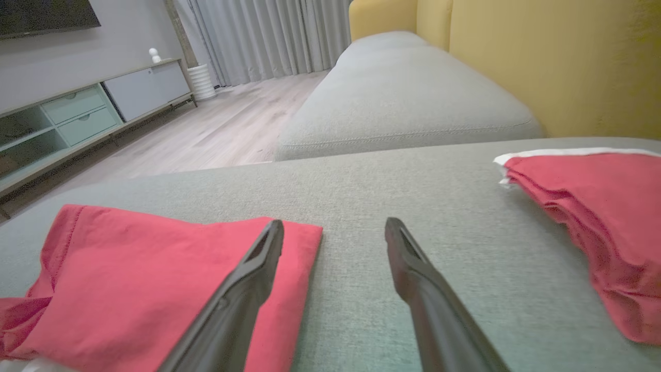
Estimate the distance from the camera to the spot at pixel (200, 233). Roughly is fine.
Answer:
20 centimetres.
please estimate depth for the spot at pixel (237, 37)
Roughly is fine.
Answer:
327 centimetres.
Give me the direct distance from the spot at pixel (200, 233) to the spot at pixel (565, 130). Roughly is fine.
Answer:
60 centimetres.
